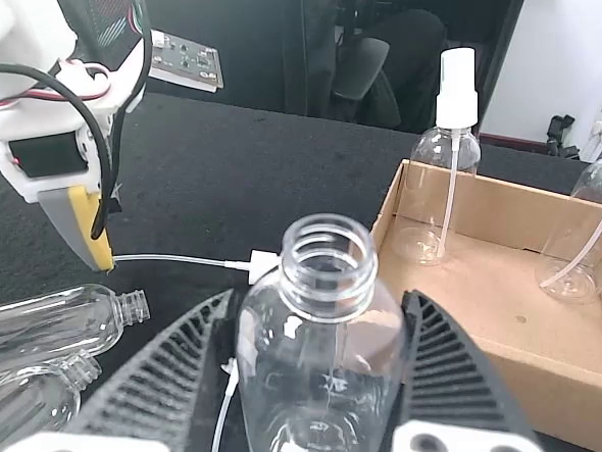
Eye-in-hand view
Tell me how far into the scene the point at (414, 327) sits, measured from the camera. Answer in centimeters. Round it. Roughly 11 cm.
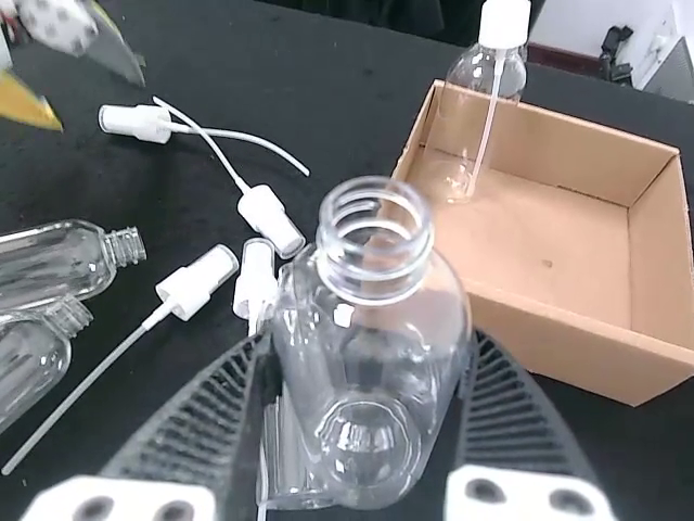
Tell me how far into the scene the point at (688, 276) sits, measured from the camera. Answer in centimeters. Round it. Roughly 25 cm.
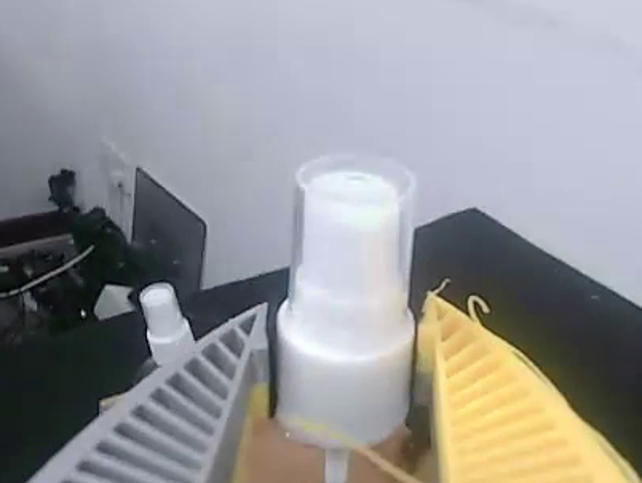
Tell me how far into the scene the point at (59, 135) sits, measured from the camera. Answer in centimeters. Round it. Roughly 186 cm.
